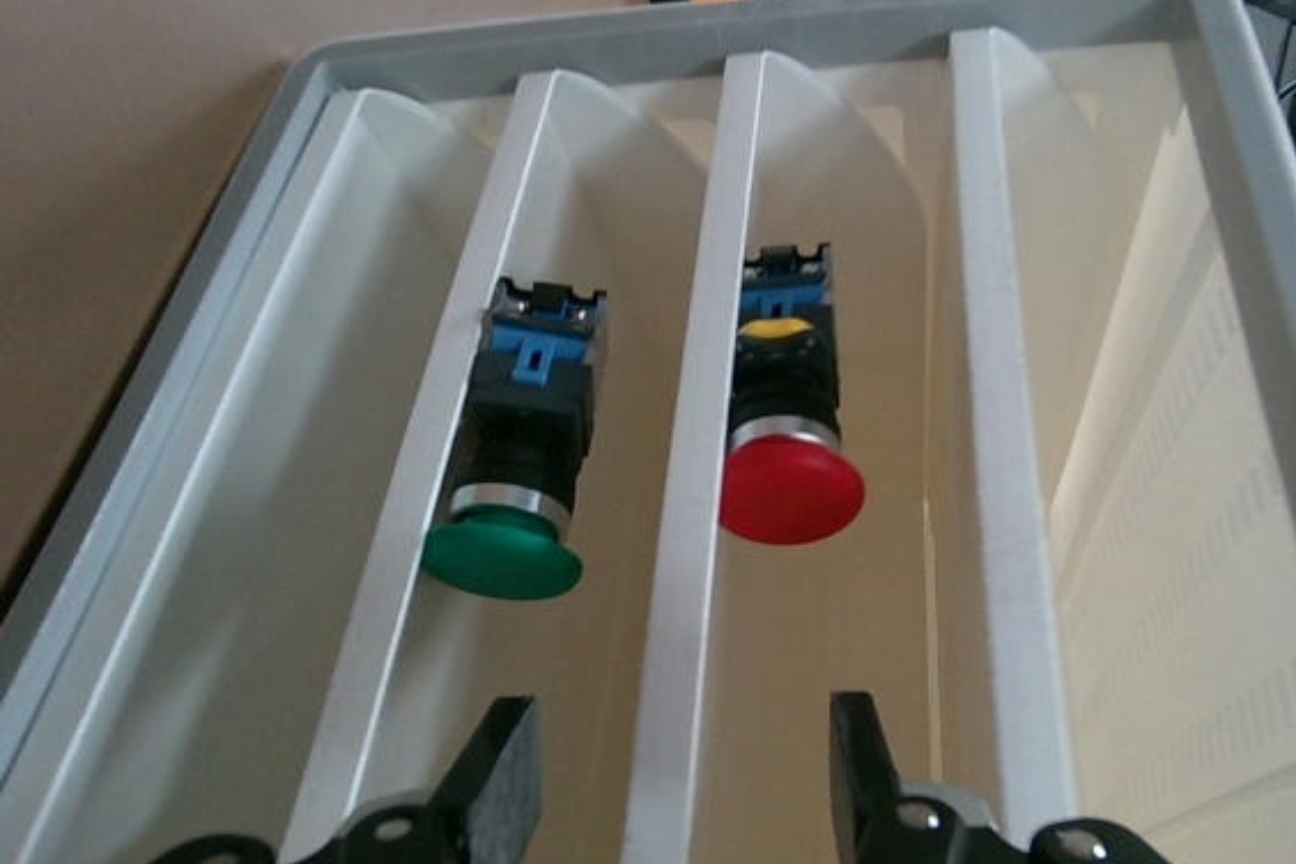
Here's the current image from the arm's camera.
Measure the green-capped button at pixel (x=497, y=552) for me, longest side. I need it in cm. 3.5 cm.
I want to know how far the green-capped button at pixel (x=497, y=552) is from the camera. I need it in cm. 20.0 cm.
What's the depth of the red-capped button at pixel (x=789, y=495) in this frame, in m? 0.205 m.
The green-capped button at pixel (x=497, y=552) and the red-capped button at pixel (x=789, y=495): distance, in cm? 6.7 cm.
